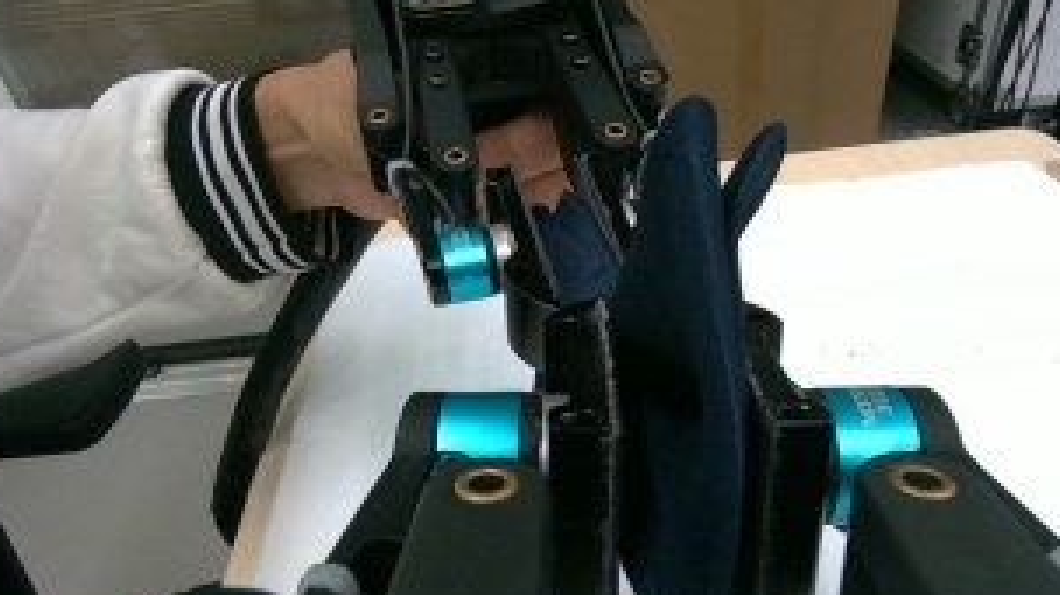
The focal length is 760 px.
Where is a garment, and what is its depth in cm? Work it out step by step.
Pixel: (54, 232)
Endpoints: (56, 110), (88, 357)
Span in pixels = sqrt((88 - 56)**2 + (357 - 110)**2) = 249 px
True span ~ 10.0 cm
Distance from the camera = focal length * true span / span in pixels = 760 * 10.0 / 249 = 30.5 cm
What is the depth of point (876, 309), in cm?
43.2
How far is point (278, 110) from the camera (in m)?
0.270
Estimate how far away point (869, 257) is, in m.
0.474
